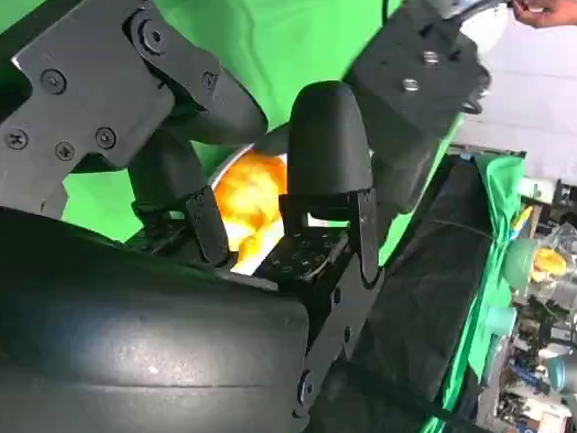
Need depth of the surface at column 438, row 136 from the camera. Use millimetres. 205 millimetres
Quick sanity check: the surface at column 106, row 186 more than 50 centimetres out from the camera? No
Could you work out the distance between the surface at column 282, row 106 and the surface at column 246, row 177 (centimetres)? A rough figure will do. 11 centimetres
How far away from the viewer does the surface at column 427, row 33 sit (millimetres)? 217 millimetres
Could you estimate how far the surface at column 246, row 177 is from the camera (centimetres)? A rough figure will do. 32 centimetres
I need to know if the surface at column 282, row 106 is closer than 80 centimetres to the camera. Yes
